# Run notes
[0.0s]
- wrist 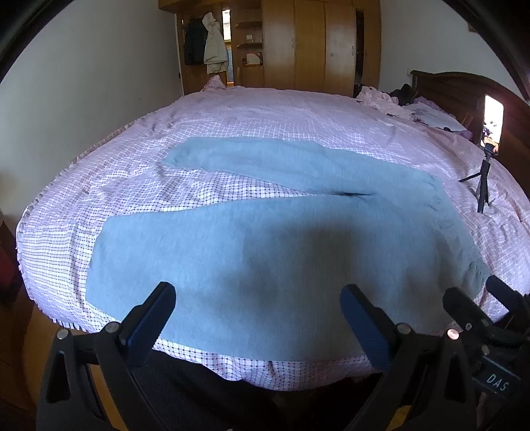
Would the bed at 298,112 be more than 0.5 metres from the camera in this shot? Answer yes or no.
Yes.

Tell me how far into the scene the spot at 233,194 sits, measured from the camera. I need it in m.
0.276 metres.

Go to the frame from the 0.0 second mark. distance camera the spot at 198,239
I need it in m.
0.231 metres.

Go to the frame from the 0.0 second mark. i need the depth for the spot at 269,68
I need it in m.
2.065 metres.

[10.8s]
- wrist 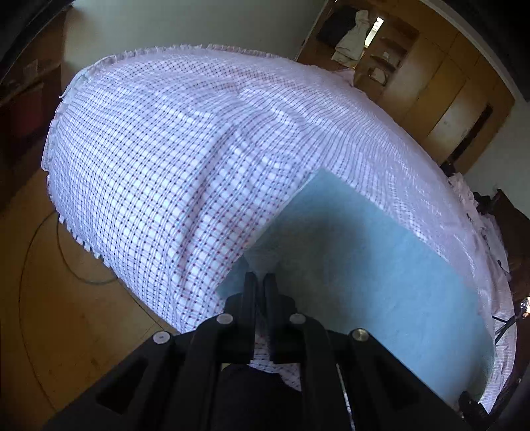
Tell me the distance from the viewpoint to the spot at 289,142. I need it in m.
0.182 metres.

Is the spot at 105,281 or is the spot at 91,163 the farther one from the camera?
The spot at 105,281.

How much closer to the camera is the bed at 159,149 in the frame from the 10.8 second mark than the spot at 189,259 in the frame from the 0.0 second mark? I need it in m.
0.072 metres.

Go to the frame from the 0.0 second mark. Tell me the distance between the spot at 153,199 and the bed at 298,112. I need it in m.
0.595 metres.

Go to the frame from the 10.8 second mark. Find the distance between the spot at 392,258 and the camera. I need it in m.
0.130 metres.

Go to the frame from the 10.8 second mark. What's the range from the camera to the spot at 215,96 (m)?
0.189 metres.

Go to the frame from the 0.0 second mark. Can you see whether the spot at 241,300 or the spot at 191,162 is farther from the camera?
The spot at 191,162.

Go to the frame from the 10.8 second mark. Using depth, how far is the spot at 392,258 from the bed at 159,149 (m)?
0.208 metres.

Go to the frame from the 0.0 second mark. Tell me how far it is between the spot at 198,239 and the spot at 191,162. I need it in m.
0.194 metres.

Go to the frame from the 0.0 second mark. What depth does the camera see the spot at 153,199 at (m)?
0.272 metres.

